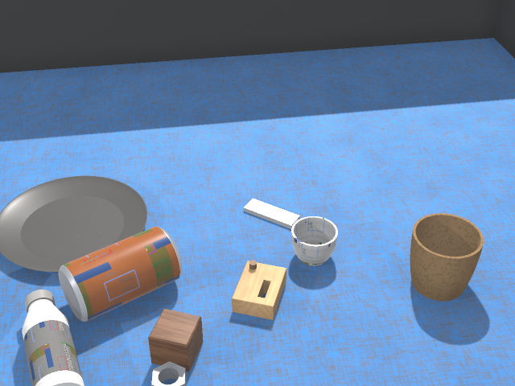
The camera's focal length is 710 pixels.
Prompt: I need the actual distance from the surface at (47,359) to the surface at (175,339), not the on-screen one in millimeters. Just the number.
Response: 123

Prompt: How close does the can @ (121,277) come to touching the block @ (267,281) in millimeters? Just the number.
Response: 65

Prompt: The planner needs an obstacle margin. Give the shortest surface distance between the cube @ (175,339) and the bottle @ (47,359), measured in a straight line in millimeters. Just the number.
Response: 70

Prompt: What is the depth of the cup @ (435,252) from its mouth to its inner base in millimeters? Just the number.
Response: 64

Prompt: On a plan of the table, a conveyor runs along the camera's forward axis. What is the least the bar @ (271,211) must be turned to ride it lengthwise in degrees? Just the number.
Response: 59

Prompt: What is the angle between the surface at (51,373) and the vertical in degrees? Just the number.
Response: 83

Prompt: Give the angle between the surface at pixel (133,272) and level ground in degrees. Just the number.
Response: 54

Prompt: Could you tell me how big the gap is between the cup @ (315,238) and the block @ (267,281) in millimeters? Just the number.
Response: 28

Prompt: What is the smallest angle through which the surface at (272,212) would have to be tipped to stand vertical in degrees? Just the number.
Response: 89

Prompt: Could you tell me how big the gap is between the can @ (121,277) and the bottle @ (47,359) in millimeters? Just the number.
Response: 13

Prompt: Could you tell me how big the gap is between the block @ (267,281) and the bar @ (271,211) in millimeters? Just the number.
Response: 93

